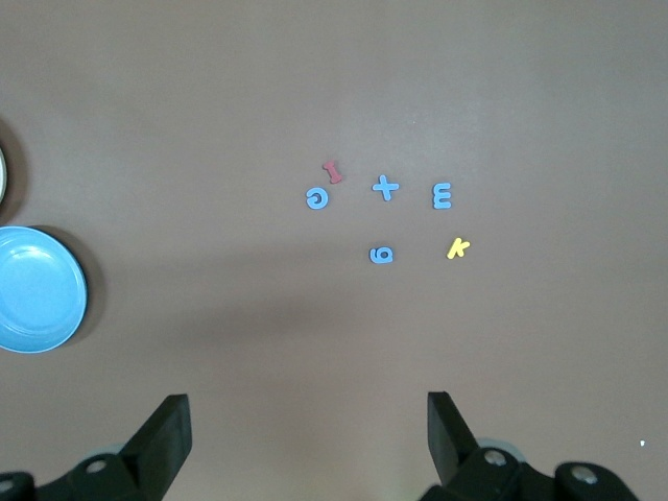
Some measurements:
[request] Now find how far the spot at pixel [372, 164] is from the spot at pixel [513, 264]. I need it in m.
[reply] approx 0.259 m
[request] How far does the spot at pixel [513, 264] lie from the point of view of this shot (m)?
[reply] The depth is 0.604 m.
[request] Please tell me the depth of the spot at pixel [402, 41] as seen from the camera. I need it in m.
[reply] I'd estimate 0.564 m.
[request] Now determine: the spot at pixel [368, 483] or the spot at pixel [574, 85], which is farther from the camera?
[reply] The more distant is the spot at pixel [368, 483].
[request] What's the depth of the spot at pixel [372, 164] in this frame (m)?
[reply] 0.591 m.
